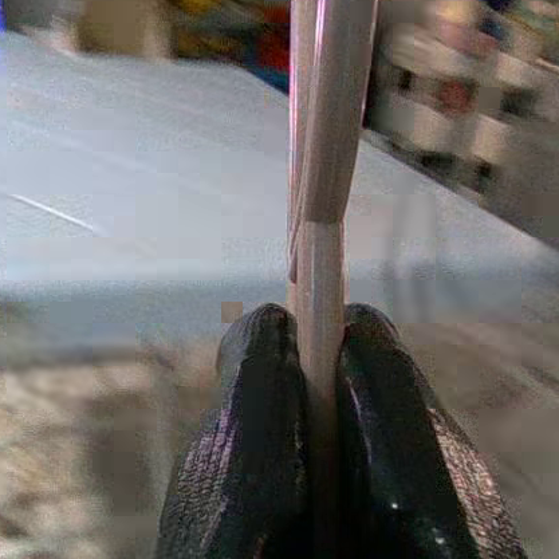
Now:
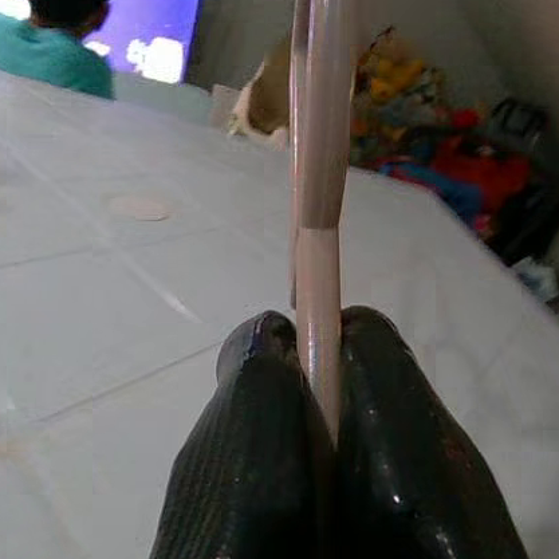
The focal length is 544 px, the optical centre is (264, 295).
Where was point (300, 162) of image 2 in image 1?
on the gripper
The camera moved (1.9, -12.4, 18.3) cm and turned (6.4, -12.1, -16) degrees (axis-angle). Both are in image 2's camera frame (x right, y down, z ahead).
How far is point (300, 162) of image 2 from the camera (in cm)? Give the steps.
Match in image 1: it moves with the camera, so can't triangulate
Estimated depth: about 9.0 cm
